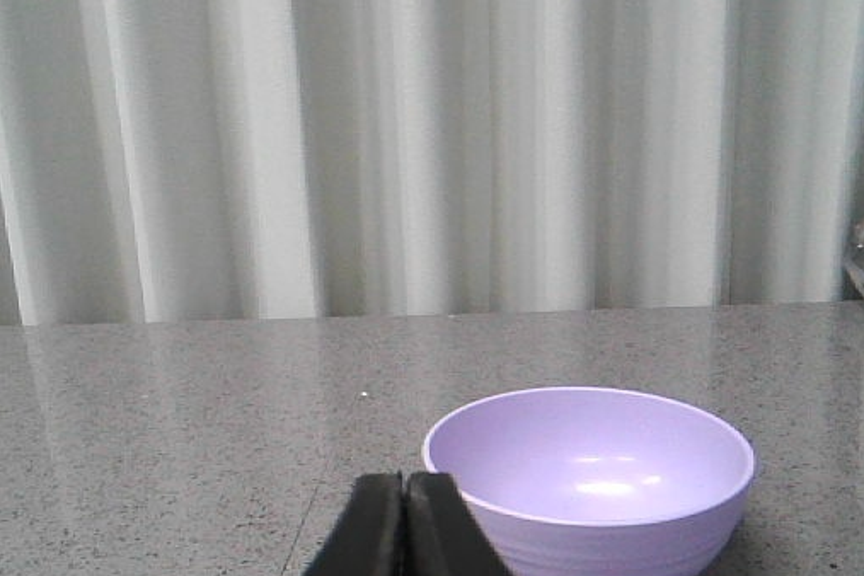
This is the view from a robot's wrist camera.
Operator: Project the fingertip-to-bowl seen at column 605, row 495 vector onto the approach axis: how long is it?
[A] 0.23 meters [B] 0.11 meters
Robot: [A]
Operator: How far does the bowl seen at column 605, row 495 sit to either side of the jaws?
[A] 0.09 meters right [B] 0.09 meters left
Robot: [A]
